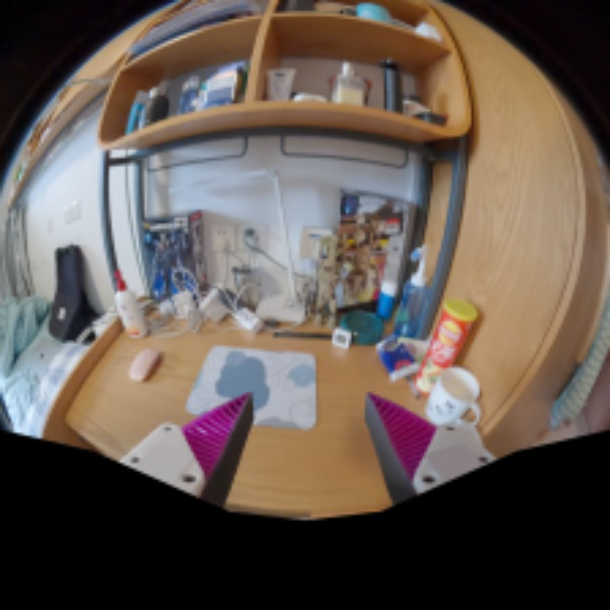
1. The surface at column 298, row 319 is it farther from camera than the surface at column 404, row 426?
Yes
2. How much greater is the camera distance to the surface at column 153, row 159 than to the surface at column 230, row 137? Measure in mm.
Estimated 109 millimetres.
3. which is deeper the surface at column 189, row 458 or the surface at column 349, row 257
The surface at column 349, row 257 is the more distant one.
4. How far off is the surface at column 450, row 172 from whoever took this picture? Measure in mm.
Close to 446 millimetres.
5. Not the pixel distance, the real one: how far is the surface at column 298, row 319 from the surface at column 349, row 257? Measure in mm.
~234 millimetres
